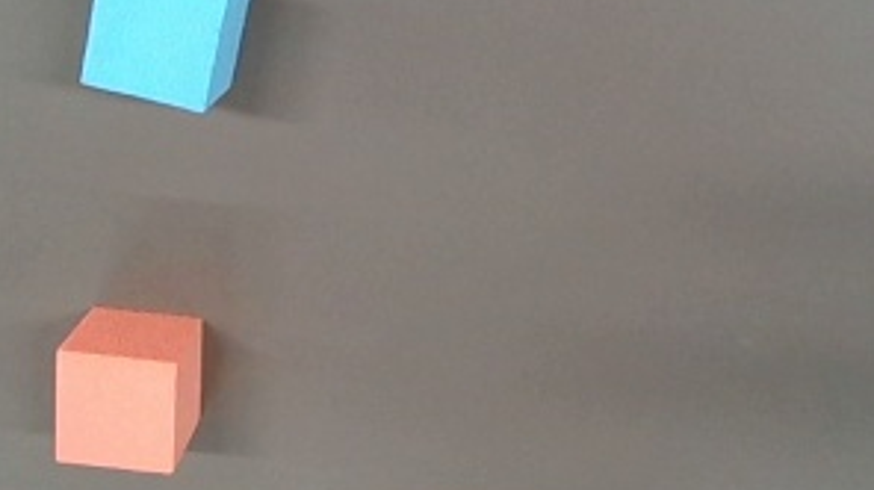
If the arm reached for the image centre instead of the sky-blue block seen at [166, 10], which way would it need to shift to reach the sky-blue block seen at [166, 10], right or left? Return JSON. Answer: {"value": "left"}
Viewed in portrait after a clockwise quarter-turn, does the orange block seen at [128, 376] lie toward the bottom or top? Return JSON. Answer: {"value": "top"}
